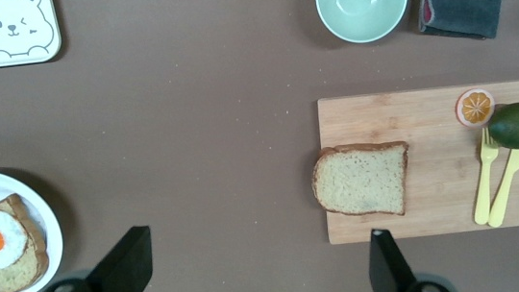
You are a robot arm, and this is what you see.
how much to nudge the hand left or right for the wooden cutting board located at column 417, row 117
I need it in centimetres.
20.8 cm to the right

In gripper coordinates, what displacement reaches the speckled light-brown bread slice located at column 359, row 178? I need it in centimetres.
12.1 cm to the right, 9.9 cm down, 38.5 cm forward

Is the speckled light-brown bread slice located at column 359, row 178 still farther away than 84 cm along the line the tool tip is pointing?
no

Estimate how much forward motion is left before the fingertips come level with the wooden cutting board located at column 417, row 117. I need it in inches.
approx. 15.6 in

